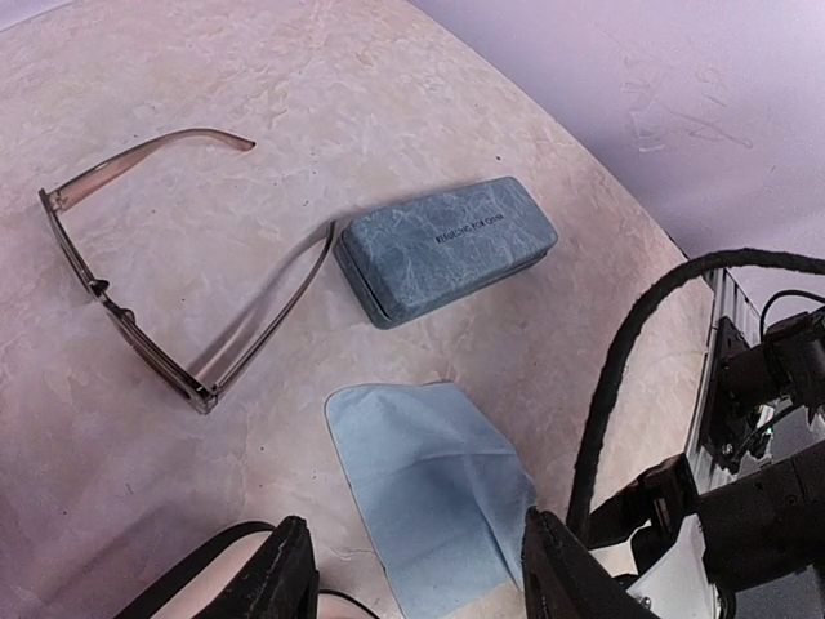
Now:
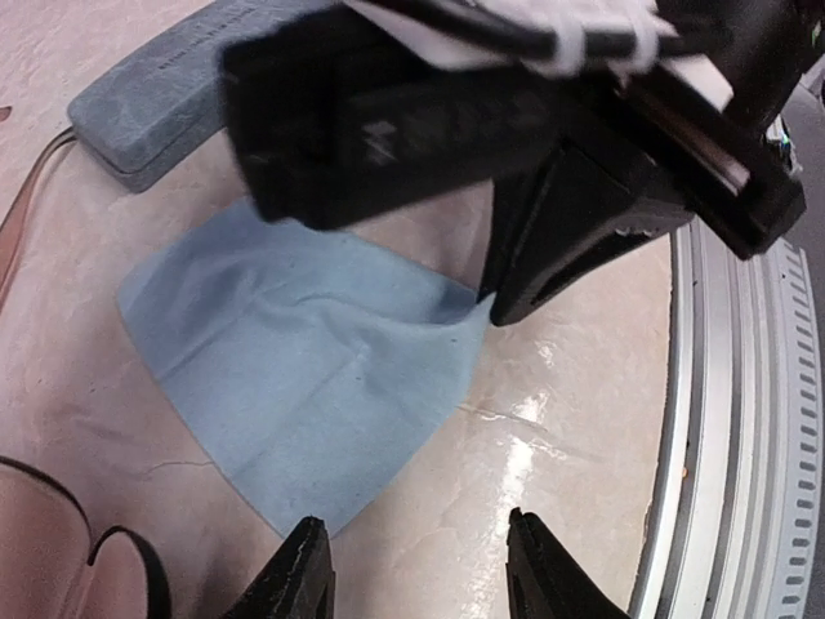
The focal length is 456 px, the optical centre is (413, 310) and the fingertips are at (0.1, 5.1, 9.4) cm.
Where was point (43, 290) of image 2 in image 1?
[278, 370]
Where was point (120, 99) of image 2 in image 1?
[405, 253]
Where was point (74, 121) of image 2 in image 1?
[361, 247]
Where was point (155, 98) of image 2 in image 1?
[434, 273]
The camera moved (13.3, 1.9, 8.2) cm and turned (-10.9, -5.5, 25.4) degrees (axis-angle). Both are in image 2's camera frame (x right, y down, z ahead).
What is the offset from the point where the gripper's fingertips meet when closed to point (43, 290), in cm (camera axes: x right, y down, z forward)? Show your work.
In image 1: (278, 370)
Lens distortion: too large to triangulate
Depth by eye ≈ 16.3 cm
Right of the camera ≈ -17.3 cm
Down from the camera ≈ -0.9 cm
From the fingertips = (right, down, depth) - fingertips = (-17.3, -0.9, 16.3) - (0.1, 5.1, 9.4) = (-17.4, -6.0, 6.9) cm
Between the fingers? no
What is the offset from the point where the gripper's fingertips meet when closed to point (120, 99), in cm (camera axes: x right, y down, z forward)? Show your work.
In image 1: (405, 253)
Lens distortion: too large to triangulate
Depth by eye ≈ 16.8 cm
Right of the camera ≈ -13.8 cm
Down from the camera ≈ -9.9 cm
From the fingertips = (right, down, depth) - fingertips = (-13.8, -9.9, 16.8) - (0.1, 5.1, 9.4) = (-13.9, -15.0, 7.4) cm
Between the fingers? no
